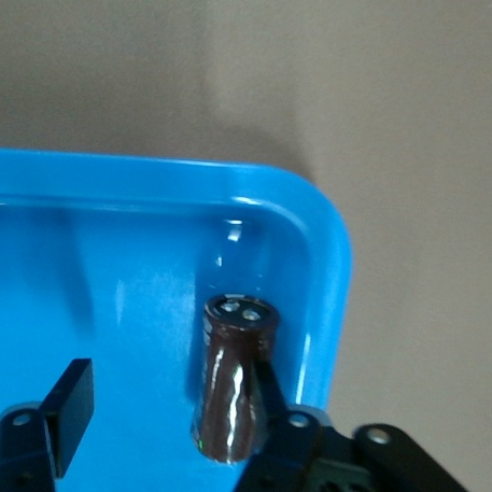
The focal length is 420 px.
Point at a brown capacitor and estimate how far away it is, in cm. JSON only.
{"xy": [233, 378], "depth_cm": 15.7}
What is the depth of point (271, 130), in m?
0.159
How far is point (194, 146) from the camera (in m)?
0.160
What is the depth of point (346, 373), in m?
0.191
